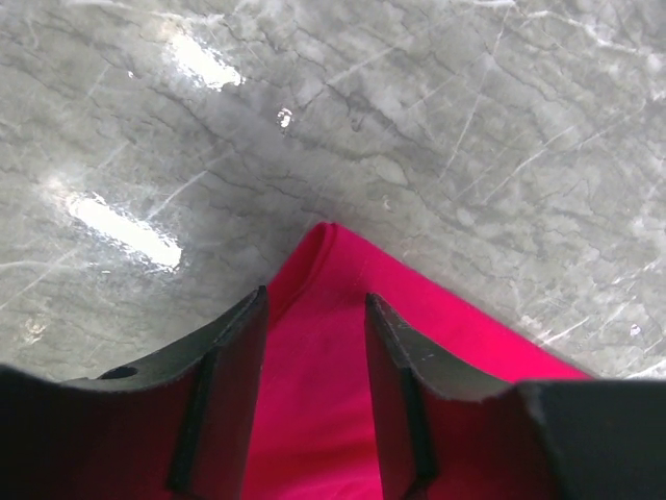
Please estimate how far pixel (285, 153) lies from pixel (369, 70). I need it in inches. 1.7 in
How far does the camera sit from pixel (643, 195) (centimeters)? 18.9 cm
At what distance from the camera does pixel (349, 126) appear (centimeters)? 15.1 cm
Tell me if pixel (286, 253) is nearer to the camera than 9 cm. no
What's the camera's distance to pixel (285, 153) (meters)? 0.149 m
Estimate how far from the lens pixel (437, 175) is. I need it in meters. 0.164 m
